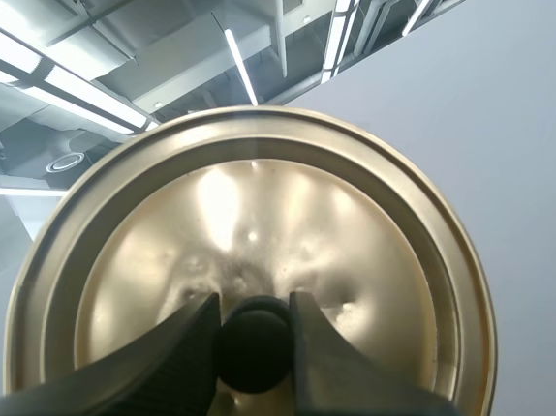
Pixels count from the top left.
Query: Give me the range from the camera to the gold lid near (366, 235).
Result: 0.147 m.
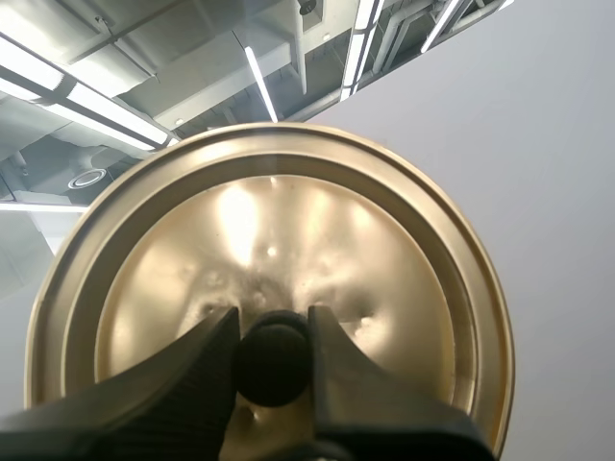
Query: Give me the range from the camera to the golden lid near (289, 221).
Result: 0.147 m.
